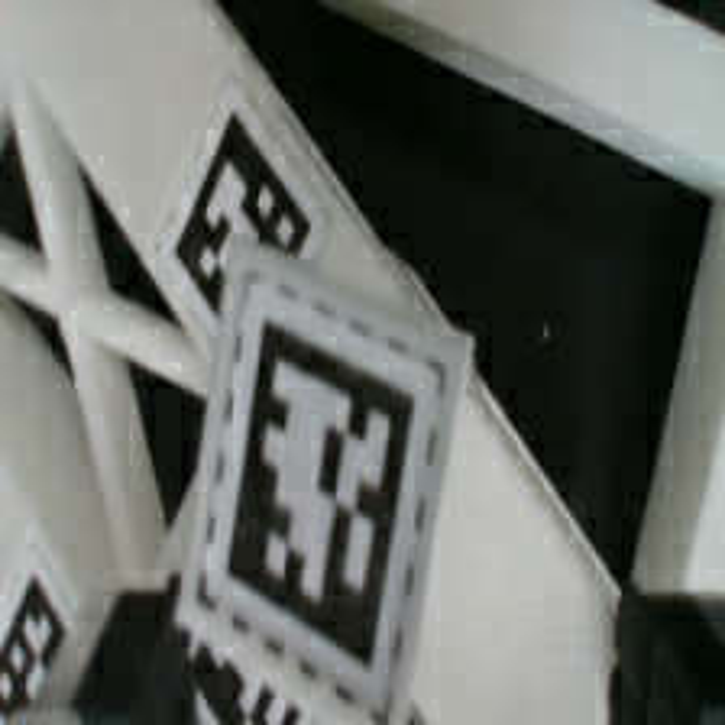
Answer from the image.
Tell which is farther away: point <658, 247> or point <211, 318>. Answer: My answer is point <658, 247>.
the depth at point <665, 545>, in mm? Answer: It's about 175 mm away.
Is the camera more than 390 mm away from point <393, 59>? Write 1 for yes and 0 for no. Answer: 0
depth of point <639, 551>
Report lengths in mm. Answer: Roughly 191 mm.
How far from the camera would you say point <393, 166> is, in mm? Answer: I'd say 186 mm.
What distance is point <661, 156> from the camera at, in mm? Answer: 164 mm.
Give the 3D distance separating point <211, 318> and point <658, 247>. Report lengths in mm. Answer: roughly 160 mm
